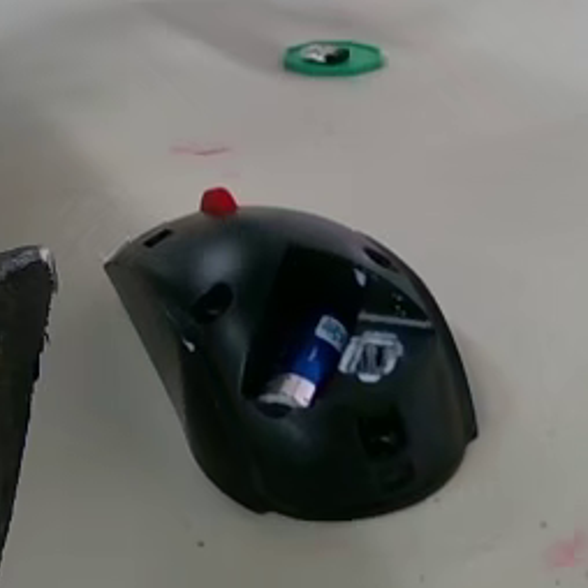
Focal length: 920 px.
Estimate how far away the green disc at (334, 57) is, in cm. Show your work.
Actual size ≈ 4.8 cm
Edge pixels: (285, 57), (383, 57)
Size in pixels = 383 − 285 = 98 px
Distance = focal length × actual size ÷ size in pixels = 920 × 4.8 ÷ 98 = 45.1 cm
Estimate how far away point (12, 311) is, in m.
0.088
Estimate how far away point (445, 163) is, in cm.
33.5
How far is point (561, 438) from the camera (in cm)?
19.6
